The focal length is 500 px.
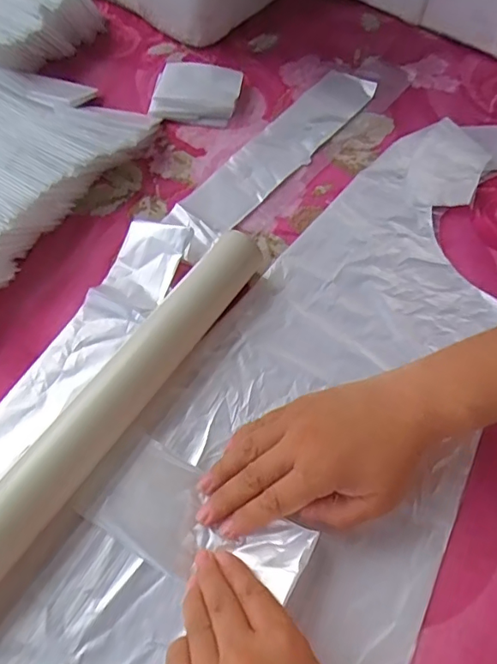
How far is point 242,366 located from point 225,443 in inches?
2.36

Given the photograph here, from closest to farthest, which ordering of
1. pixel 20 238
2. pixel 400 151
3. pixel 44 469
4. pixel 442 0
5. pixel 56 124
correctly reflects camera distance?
pixel 44 469
pixel 20 238
pixel 56 124
pixel 400 151
pixel 442 0

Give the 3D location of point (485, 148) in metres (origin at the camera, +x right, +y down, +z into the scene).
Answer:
(0.232, -0.179, 0.488)

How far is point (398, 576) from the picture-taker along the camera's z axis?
0.305 meters

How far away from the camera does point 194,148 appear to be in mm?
483

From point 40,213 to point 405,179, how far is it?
1.062 feet

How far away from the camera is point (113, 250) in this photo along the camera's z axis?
41.7cm

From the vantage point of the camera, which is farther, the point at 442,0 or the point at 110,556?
the point at 442,0

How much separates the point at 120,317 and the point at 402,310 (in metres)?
0.223

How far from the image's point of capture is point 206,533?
0.313 metres

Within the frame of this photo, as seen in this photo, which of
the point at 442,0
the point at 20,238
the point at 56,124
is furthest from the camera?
the point at 442,0

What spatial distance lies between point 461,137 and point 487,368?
29.5 centimetres

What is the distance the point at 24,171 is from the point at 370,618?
40.6cm

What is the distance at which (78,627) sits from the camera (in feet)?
0.935

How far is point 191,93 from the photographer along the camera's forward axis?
497 mm

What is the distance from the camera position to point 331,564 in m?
0.307

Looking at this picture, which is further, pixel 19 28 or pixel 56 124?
pixel 19 28

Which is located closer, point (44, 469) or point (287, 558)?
point (287, 558)

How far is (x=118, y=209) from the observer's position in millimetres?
444

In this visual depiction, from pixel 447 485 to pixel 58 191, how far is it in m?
0.369

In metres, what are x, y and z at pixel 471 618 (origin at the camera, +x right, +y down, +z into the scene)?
(0.133, 0.171, 0.296)

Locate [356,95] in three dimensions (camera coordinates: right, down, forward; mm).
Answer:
(114, -248, 523)

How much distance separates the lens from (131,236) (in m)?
0.415
